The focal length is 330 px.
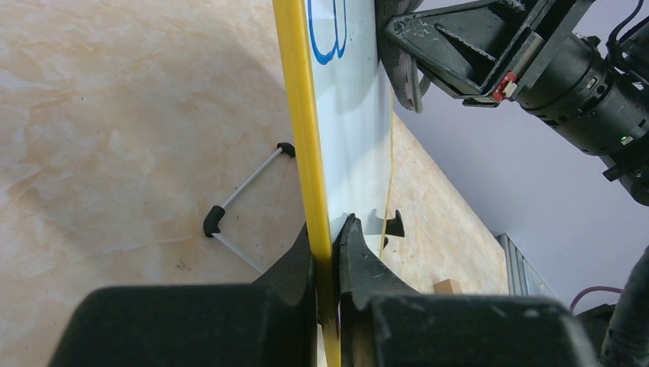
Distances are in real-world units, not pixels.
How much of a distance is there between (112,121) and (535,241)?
85.3 cm

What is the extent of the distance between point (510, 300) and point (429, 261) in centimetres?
46.1

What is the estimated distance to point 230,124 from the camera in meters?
0.327

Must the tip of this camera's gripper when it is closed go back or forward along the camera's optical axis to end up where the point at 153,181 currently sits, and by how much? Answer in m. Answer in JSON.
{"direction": "forward", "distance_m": 0.092}

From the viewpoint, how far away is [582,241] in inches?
28.77

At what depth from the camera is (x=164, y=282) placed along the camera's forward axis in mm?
213

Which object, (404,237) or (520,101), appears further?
(404,237)

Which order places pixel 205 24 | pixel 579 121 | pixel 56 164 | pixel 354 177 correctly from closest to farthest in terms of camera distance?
pixel 354 177
pixel 56 164
pixel 579 121
pixel 205 24

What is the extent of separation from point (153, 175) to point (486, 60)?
25.4 cm

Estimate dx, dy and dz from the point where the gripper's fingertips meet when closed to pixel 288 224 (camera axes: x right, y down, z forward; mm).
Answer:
(-40, 20, 165)

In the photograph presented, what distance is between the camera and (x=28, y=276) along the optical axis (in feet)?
0.552

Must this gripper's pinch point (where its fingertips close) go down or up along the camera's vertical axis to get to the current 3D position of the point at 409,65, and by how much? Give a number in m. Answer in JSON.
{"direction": "up", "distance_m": 0.106}

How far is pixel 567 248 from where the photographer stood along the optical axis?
74.9cm

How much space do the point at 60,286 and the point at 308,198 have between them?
0.542 ft

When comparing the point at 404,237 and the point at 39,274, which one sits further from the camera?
the point at 404,237

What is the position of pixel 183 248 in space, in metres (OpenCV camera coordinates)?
(-0.104, 0.046, 0.232)

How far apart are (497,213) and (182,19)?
738 mm

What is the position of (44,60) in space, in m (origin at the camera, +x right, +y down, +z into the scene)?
(-0.200, -0.086, 0.229)

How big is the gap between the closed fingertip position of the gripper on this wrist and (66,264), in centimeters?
15.2

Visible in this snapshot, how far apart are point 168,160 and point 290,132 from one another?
0.524 ft

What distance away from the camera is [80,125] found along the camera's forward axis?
224mm

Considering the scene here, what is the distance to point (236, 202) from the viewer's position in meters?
0.285

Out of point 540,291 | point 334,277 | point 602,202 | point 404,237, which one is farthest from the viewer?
point 602,202

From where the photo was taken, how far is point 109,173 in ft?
0.730

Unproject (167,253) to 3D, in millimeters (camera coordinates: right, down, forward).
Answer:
(-110, 47, 223)

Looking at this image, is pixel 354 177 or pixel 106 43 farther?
pixel 106 43

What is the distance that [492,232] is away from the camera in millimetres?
797
